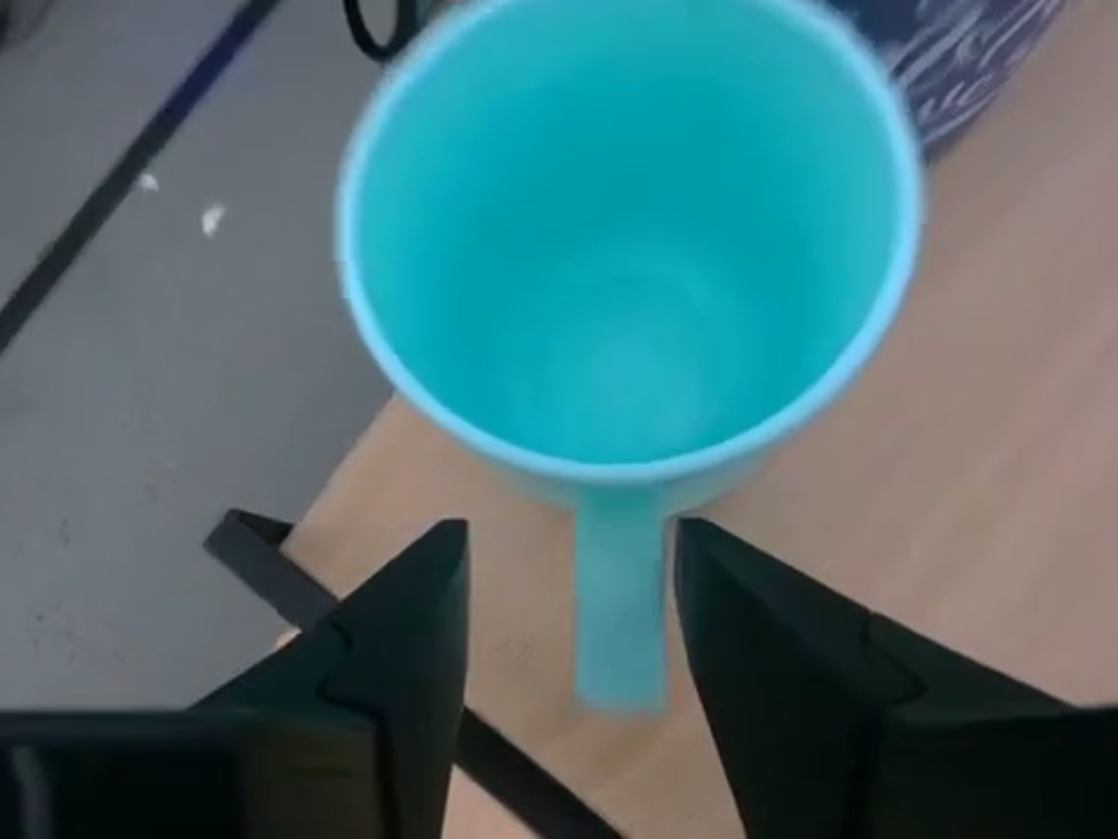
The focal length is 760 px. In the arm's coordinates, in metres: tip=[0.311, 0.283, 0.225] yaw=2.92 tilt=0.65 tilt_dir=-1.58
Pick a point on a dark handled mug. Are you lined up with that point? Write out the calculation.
Dark handled mug: pixel (953, 45)
Spot straight below the gripper: (602, 595)
Gap right in the picture ≈ 0.076 m
Gap up in the picture ≈ 0.102 m
Picture right, in the arm's axes = (cos(yaw), sin(yaw)) = (cos(2.92), sin(2.92)) = (-0.976, 0.220)
Picture up, in the arm's axes = (-sin(yaw), cos(yaw)) = (-0.220, -0.976)
Move = gap right × picture right + gap up × picture up = 0.076 × (-0.976, 0.220) + 0.102 × (-0.220, -0.976) = (-0.097, -0.083) m
Goal = tip + move = (0.311, 0.283) + (-0.097, -0.083) = (0.214, 0.200) m
Length of the move = √((-0.097)² + (-0.083)²) = 0.128 m
Lined up (within 0.02 m)? 0.128 ≥ 0.02, so no
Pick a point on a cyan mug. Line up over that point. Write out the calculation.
Cyan mug: pixel (632, 196)
Spot straight below the gripper: (602, 595)
Gap right in the picture ≈ 0.011 m
Gap up in the picture ≈ 0.069 m
Picture right, in the arm's axes = (cos(yaw), sin(yaw)) = (cos(2.92), sin(2.92)) = (-0.976, 0.220)
Picture up, in the arm's axes = (-sin(yaw), cos(yaw)) = (-0.220, -0.976)
Move = gap right × picture right + gap up × picture up = 0.011 × (-0.976, 0.220) + 0.069 × (-0.220, -0.976) = (-0.026, -0.065) m
Goal = tip + move = (0.311, 0.283) + (-0.026, -0.065) = (0.285, 0.218) m
Length of the move = √((-0.026)² + (-0.065)²) = 0.070 m
Lined up to begin with (within 0.02 m)? 0.070 ≥ 0.02, so no
